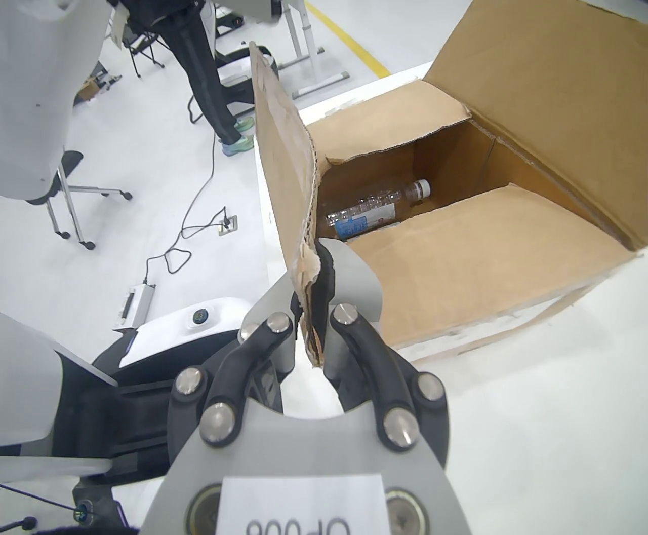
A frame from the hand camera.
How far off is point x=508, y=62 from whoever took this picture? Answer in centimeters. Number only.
21.5
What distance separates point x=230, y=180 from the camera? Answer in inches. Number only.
63.8
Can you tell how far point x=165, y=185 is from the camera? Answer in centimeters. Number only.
181.7
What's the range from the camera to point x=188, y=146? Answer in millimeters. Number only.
2034
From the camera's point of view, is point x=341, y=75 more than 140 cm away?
Yes.
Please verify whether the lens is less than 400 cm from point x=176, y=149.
Yes.
